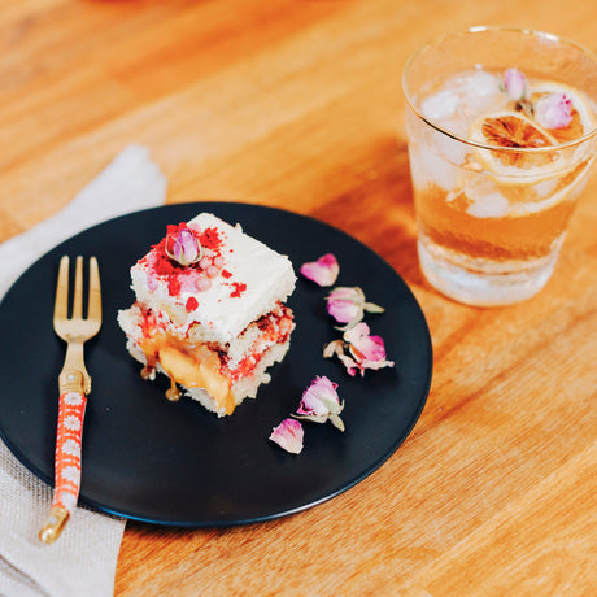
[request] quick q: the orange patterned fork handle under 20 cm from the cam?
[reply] No
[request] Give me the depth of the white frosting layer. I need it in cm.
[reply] 50.6
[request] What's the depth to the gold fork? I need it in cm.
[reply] 50.6
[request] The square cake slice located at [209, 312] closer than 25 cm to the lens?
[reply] No
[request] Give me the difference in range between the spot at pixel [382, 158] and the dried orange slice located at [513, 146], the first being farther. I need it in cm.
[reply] 14.1
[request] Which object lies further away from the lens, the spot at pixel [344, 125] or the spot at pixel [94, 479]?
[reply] spot at pixel [344, 125]
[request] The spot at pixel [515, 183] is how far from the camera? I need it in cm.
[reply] 52.8
